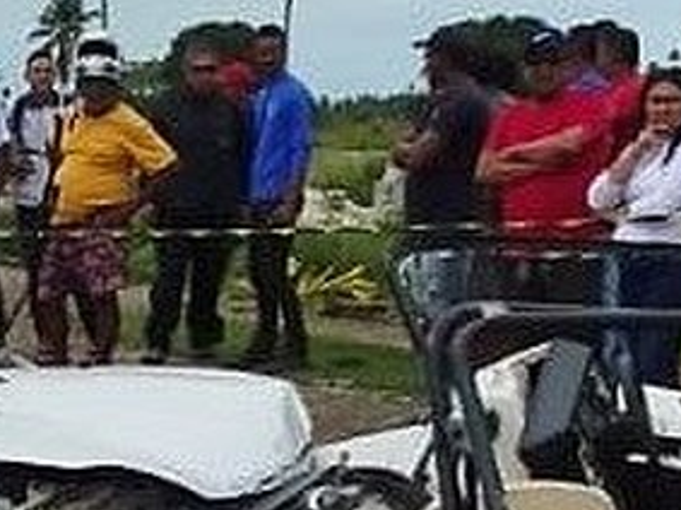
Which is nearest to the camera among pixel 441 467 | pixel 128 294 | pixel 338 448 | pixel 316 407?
pixel 441 467

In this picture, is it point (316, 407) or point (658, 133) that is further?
point (316, 407)

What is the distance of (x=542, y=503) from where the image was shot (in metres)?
4.75

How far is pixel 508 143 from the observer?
10328 mm

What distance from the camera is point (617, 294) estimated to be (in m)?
6.48

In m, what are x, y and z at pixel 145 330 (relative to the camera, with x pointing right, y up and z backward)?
(-1.04, -0.41, -13.54)

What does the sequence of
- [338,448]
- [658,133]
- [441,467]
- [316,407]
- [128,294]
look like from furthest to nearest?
[128,294]
[316,407]
[658,133]
[338,448]
[441,467]

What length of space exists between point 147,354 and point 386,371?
123cm

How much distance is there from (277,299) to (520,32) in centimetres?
230

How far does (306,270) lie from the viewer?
17842mm

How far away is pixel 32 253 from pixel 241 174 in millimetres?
1109

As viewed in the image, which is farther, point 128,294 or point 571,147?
point 128,294

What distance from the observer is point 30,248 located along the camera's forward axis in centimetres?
1250

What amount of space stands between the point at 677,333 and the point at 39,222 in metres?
7.93

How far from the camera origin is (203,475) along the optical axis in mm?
5596

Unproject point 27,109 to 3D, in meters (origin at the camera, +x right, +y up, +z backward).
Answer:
(-1.68, 0.79, -13.57)

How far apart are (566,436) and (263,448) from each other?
1046mm

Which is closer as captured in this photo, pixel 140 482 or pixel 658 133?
pixel 140 482

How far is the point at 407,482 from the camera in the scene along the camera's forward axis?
615 centimetres

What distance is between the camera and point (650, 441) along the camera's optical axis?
5.42 m

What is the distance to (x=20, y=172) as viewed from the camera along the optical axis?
13.4 meters

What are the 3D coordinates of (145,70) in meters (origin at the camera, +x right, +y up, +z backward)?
(-3.51, 3.33, -45.75)

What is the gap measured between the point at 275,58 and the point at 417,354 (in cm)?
752
